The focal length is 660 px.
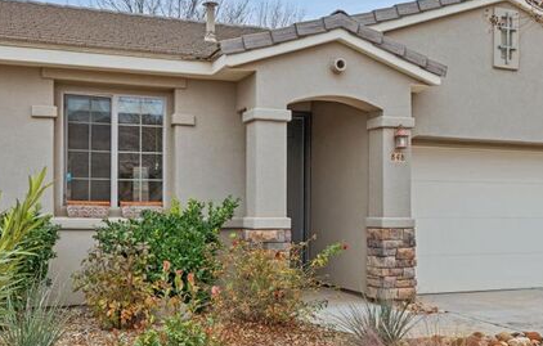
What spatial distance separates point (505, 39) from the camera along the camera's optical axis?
1033 cm

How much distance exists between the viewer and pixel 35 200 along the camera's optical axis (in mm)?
2420

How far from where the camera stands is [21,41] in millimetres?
8135

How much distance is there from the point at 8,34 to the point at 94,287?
335 cm

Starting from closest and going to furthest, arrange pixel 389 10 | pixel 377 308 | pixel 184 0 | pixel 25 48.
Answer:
pixel 377 308
pixel 25 48
pixel 389 10
pixel 184 0

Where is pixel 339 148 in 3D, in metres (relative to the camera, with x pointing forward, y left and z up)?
(10.22, -1.05, 0.38)

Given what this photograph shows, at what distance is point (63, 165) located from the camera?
346 inches

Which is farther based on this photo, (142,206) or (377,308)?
(142,206)

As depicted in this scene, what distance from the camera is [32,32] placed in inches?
337

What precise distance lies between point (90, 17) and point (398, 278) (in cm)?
634

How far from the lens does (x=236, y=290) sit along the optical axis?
680 centimetres

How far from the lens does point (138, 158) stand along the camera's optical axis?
29.8 ft

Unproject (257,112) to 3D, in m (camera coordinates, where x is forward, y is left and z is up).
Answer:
(8.52, 0.17, 0.77)

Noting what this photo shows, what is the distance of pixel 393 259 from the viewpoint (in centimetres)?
887

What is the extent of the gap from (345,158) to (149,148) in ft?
9.60

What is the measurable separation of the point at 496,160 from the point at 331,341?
5.44 m

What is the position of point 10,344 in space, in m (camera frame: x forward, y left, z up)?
(5.17, 2.02, -1.33)

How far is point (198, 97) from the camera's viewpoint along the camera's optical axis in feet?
30.0

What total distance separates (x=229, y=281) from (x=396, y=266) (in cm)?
289

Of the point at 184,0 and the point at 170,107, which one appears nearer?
the point at 170,107

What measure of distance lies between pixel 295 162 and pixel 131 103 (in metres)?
3.19

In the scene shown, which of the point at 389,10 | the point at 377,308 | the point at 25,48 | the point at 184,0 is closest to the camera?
the point at 377,308
